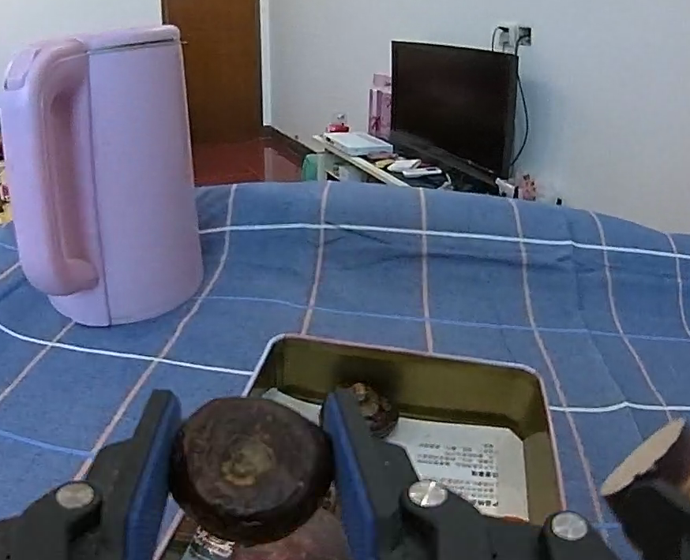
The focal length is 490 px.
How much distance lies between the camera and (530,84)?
1558mm

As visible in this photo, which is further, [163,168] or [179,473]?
[163,168]

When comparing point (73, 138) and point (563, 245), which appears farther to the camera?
point (563, 245)

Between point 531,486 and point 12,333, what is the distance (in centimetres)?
35.9

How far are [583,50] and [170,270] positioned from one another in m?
1.517

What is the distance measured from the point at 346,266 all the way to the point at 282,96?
3.848 metres

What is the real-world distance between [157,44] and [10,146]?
0.122 m

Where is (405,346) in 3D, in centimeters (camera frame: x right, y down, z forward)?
(4.3, 4.6, 33.6)

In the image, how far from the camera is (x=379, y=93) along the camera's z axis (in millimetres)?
2262

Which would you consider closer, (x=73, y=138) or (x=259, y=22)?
(x=73, y=138)

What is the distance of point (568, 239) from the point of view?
41.1 centimetres

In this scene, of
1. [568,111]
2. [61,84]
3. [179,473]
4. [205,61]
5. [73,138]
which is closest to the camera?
[179,473]

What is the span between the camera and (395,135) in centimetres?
215.4

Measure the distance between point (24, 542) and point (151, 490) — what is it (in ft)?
0.094

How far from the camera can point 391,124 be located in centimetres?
216.2

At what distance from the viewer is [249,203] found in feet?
1.450

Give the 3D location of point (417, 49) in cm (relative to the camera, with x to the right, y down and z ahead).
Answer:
(33.8, -95.8, 185.7)

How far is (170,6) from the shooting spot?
342.6 cm

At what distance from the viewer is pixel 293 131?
12.504ft

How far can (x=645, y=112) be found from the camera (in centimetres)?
115.6

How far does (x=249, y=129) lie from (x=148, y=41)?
4231 millimetres

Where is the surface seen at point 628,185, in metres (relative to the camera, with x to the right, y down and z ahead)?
(0.882, -0.278, 1.275)

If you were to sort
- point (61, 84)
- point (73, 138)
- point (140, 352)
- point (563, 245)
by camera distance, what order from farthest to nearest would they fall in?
1. point (563, 245)
2. point (140, 352)
3. point (73, 138)
4. point (61, 84)
